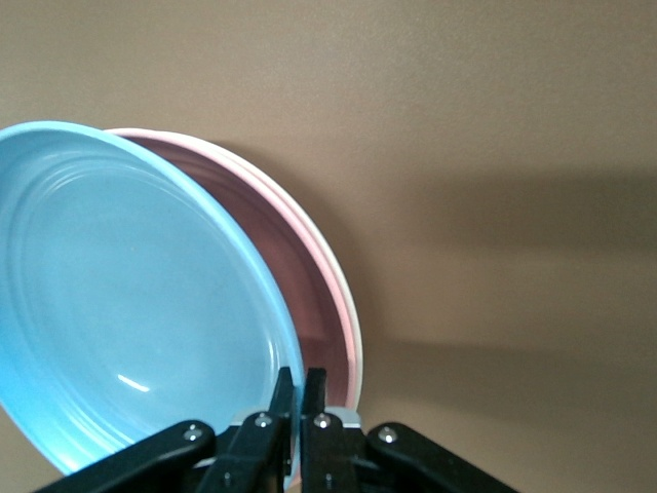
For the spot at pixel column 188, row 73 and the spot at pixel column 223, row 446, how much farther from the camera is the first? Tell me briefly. Around 8.1cm, I think.
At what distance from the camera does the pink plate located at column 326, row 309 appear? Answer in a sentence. The depth is 17.4cm.
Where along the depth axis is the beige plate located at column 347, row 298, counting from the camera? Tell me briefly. Around 16.2cm.
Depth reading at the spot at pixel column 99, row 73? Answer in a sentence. It's about 21.1cm away.
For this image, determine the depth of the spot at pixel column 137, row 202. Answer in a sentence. Its depth is about 15.5cm.
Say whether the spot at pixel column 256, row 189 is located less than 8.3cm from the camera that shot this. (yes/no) no
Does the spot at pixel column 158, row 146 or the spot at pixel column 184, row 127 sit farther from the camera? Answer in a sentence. The spot at pixel column 184, row 127 is the farther one.
